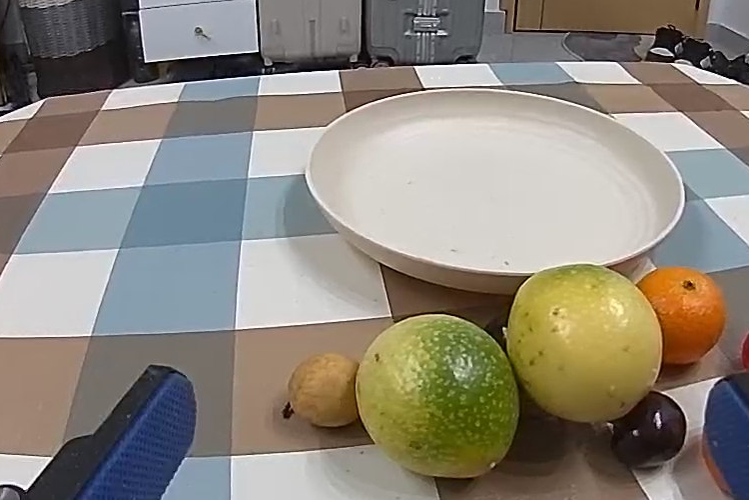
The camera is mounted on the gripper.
Which way, left or right in the camera's view, would the green fruit at x=437, y=398 move if kicked on the side turned toward the dark plum?
Answer:
left
If this picture were rotated 90 degrees clockwise, which of the yellow-green fruit at x=582, y=343 or the dark plum would be further left?
Answer:
the dark plum
One person says the dark plum is left of the green fruit at x=437, y=398 in the camera view; another says right. Which word did the mistaken person use: right or left?
Answer:
left
